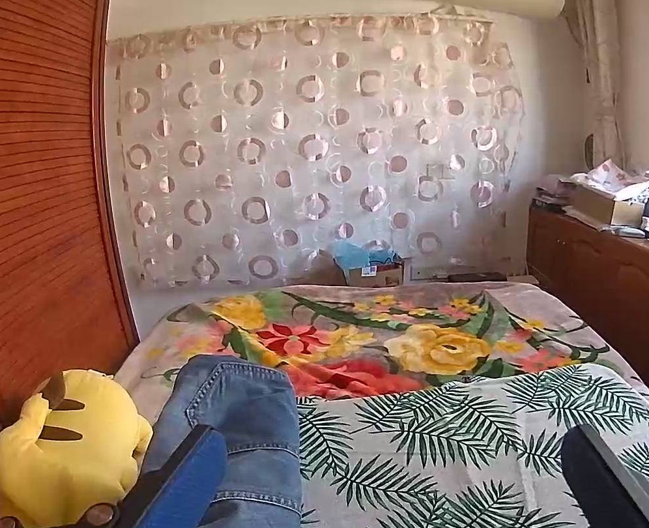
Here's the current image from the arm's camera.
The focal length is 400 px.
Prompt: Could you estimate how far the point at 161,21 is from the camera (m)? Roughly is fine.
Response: 1.77 m

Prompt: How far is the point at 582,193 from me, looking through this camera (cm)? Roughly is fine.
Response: 167 cm

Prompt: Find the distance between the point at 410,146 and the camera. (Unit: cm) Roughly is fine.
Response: 201 cm

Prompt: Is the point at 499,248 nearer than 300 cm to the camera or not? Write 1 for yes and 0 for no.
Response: 1

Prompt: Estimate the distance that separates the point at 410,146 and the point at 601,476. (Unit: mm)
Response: 2081 mm

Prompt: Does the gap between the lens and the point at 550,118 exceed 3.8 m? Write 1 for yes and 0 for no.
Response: 0

